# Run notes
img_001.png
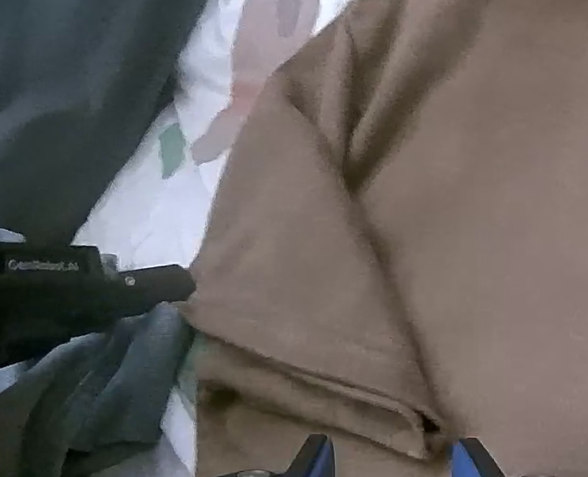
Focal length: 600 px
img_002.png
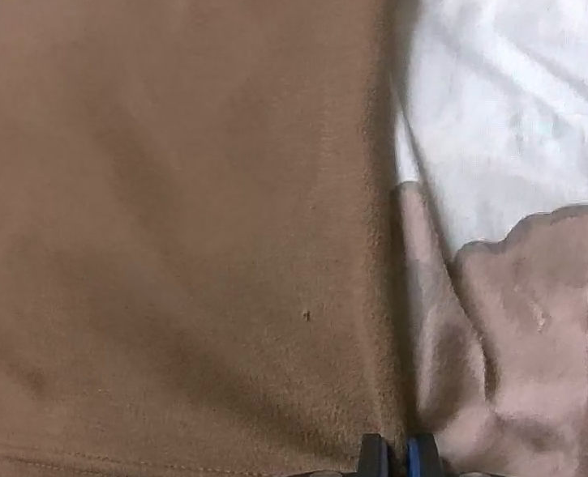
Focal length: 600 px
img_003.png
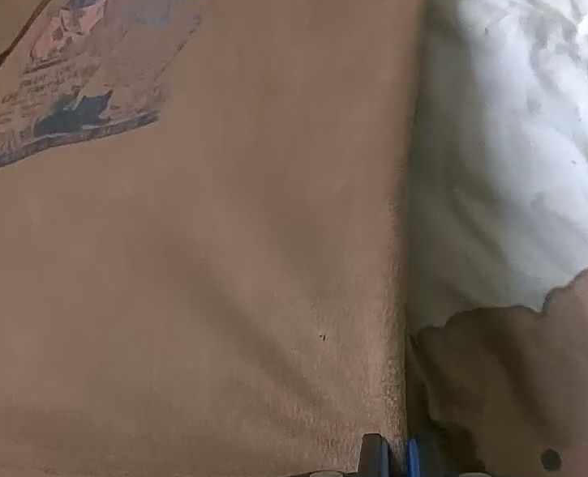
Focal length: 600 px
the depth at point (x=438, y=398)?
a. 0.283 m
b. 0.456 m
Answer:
a
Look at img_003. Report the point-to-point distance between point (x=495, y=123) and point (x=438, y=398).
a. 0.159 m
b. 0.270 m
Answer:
a
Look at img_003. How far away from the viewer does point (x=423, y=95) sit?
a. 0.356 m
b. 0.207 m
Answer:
a
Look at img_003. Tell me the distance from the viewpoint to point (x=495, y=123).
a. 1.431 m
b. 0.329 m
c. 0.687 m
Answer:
b
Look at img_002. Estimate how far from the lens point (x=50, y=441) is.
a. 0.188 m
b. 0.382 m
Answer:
a
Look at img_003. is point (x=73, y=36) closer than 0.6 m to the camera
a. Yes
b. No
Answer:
a
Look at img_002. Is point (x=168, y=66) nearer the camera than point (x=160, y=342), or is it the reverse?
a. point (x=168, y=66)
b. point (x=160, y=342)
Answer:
b
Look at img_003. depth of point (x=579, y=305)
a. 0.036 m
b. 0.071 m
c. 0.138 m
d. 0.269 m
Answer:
d
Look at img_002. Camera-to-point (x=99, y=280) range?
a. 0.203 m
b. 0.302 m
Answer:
a
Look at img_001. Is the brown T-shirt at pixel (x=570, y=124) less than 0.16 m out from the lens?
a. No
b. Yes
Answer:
a
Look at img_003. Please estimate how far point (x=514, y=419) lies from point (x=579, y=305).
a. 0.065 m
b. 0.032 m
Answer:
a
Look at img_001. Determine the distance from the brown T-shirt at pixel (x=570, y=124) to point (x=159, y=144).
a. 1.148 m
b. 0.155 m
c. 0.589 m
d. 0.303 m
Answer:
d
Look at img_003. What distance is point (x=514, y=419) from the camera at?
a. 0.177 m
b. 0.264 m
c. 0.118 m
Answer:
b
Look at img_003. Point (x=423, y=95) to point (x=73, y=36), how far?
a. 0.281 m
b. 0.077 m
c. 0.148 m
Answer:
a
